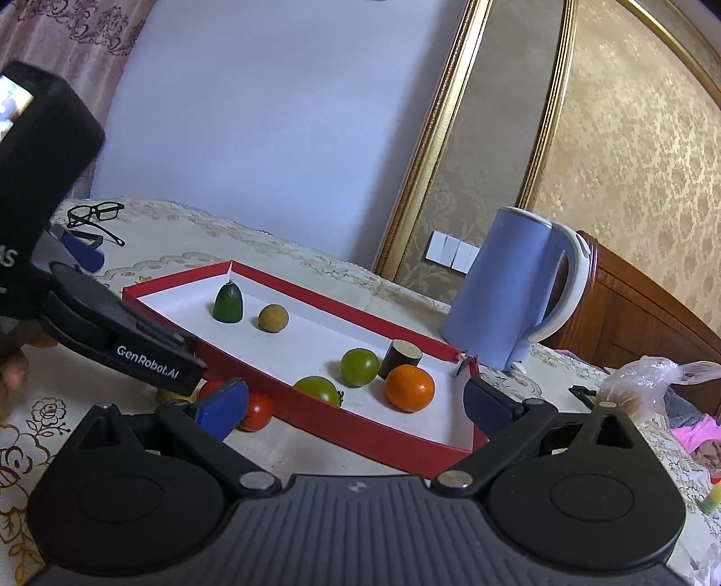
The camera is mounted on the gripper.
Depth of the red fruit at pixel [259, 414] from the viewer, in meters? 0.197 m
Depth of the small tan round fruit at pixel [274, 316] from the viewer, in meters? 0.329 m
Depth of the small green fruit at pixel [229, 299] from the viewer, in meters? 0.319 m
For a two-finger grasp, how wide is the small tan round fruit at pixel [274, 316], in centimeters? 3.1 cm
